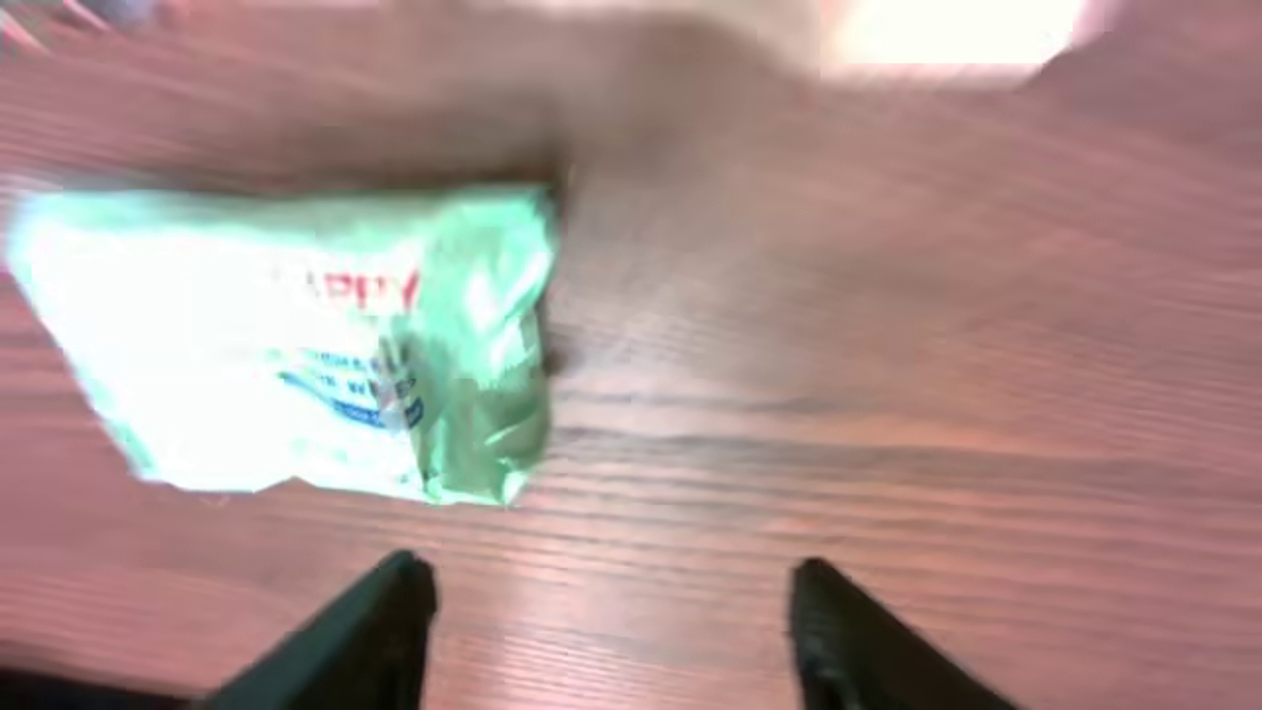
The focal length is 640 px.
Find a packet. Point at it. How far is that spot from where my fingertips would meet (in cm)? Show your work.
Where the fingertips would meet: pixel (624, 587), depth ≈ 9.5 cm
Packet: pixel (296, 336), depth ≈ 12.9 cm
Forward = object depth - fingertip depth = 12.9 - 9.5 = 3.4 cm
Right of the fingertips ≈ -6.6 cm
Down from the fingertips ≈ -3.8 cm
Distance = sqrt(forward^2 + right^2 + down^2) = sqrt(3.4^2 + (-6.6)^2 + (-3.8)^2) = 8.3 cm
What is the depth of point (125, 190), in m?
0.144
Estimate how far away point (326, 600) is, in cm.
21.9
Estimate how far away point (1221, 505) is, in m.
0.168
